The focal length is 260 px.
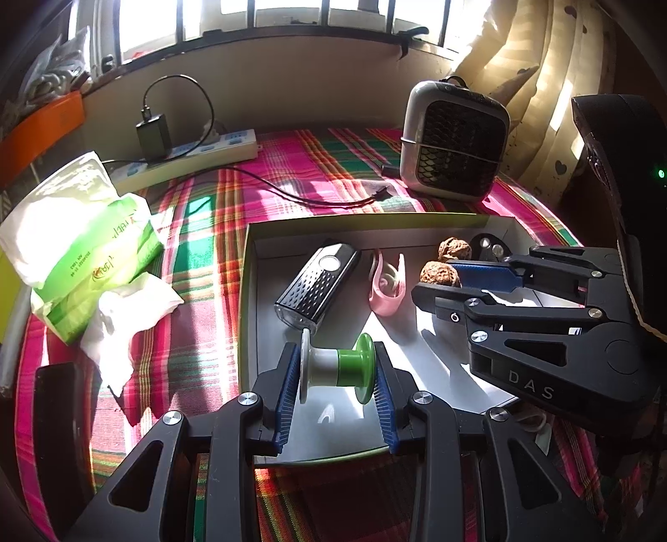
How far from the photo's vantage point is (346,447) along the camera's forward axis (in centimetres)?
11.1

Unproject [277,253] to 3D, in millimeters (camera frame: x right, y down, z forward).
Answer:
(-41, -23, 186)

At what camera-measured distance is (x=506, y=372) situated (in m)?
0.071

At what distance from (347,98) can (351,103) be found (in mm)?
16

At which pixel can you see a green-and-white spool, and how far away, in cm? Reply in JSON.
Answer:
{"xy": [337, 367], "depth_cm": 10.1}

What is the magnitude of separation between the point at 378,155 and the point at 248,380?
0.344 metres

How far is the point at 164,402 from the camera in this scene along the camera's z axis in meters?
0.116

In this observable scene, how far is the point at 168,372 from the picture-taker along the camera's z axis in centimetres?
12.8

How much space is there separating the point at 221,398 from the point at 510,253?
238 mm

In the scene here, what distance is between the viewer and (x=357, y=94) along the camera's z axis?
1.388 feet

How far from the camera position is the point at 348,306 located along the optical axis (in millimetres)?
166

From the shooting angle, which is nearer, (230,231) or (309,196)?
(230,231)

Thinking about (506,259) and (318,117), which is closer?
(506,259)

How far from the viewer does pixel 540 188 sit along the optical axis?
24.27 inches

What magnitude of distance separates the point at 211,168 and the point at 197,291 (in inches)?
8.54

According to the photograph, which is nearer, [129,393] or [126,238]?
[129,393]

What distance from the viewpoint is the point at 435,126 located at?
203mm

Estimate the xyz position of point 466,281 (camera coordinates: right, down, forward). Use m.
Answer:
(0.087, -0.001, 0.152)
